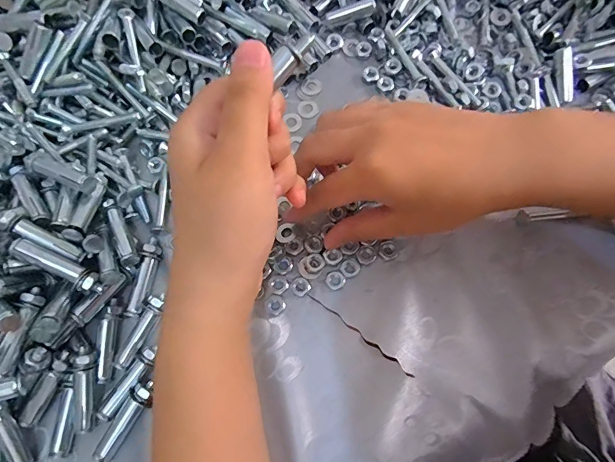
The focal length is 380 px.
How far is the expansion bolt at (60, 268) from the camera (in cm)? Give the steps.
Edges: (11, 243), (100, 288)
Actual span ≈ 6.2 cm
Apparent span = √((100 − 11)² + (288 − 243)²) = 100 px
Depth = focal length × actual span ÷ apparent span = 380 × 6.2 ÷ 100 = 23.6 cm
